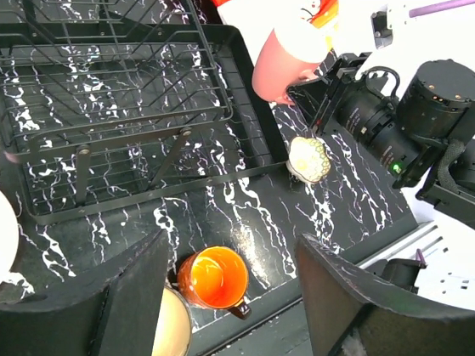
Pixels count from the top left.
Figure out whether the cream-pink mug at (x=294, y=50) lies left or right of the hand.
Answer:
right
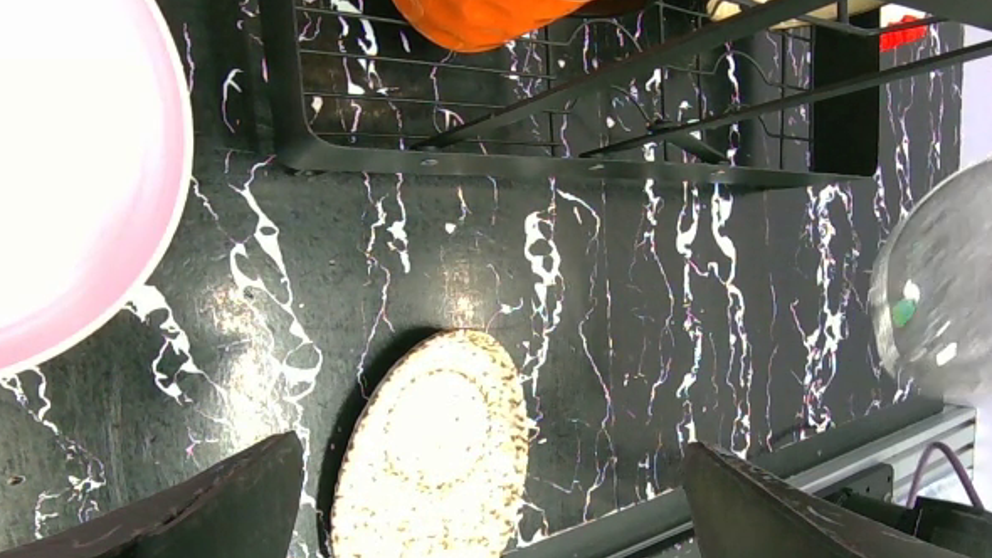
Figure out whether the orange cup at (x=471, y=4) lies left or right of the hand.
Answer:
left
